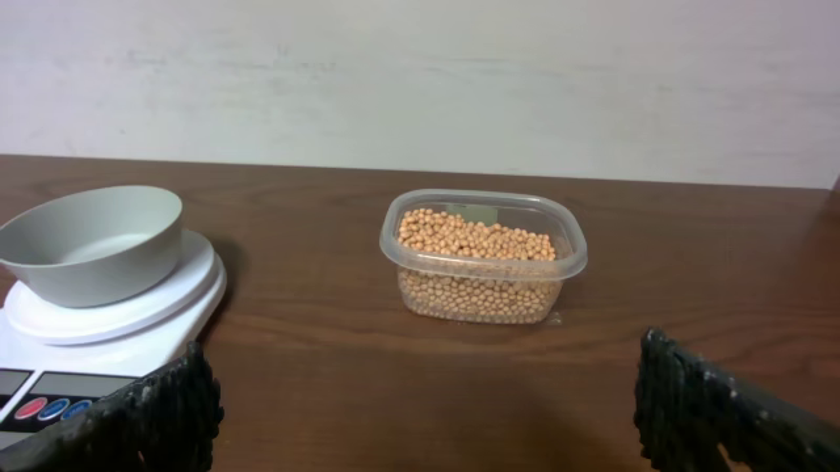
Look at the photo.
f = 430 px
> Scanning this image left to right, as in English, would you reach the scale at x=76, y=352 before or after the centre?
Before.
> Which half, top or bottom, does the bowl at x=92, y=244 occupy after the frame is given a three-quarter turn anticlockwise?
Top.
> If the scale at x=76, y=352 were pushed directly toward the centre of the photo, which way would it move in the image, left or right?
Right.
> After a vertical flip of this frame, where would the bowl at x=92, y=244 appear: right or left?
Left.
